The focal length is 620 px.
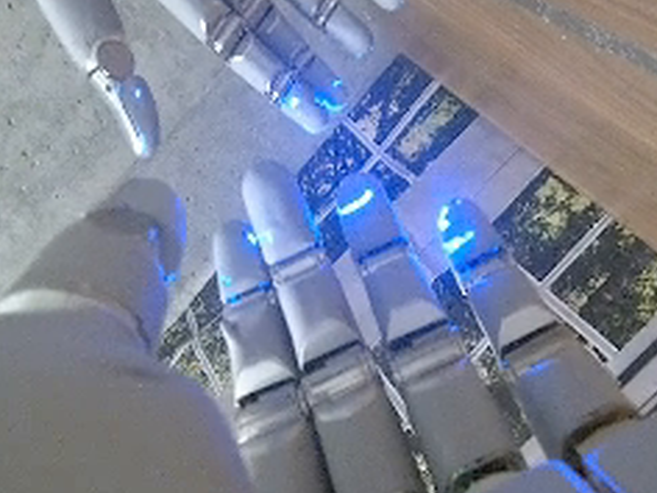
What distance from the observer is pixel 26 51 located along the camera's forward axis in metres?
0.855

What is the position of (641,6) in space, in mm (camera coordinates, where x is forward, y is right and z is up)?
(384, 187, 128)

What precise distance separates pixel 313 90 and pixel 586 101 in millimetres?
315

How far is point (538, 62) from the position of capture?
0.571m

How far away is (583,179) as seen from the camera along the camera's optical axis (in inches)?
25.85

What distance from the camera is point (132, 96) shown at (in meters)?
0.269

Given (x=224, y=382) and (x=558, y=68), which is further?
(x=224, y=382)

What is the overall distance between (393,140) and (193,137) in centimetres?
29.0

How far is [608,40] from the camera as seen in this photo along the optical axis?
44.3 cm

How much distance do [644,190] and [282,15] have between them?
381 millimetres

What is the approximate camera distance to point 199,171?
0.972 meters

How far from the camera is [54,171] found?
3.015 feet

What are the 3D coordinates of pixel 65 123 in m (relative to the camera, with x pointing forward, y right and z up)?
(0.902, -0.349, 0.143)

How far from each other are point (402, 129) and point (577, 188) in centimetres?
32.2

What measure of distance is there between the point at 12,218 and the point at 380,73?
1.903 feet

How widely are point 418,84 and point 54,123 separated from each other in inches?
20.18

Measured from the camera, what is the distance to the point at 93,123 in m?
0.912

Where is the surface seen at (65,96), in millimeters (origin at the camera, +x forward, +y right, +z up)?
(888, -341, 173)

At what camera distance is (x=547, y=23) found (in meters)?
0.508
